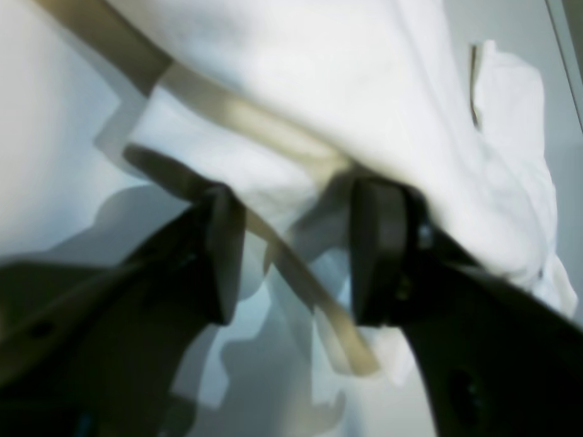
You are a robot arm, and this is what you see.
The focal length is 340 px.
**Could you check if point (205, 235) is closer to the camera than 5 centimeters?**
No

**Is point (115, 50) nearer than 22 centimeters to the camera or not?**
Yes

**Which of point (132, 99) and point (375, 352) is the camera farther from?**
Point (375, 352)

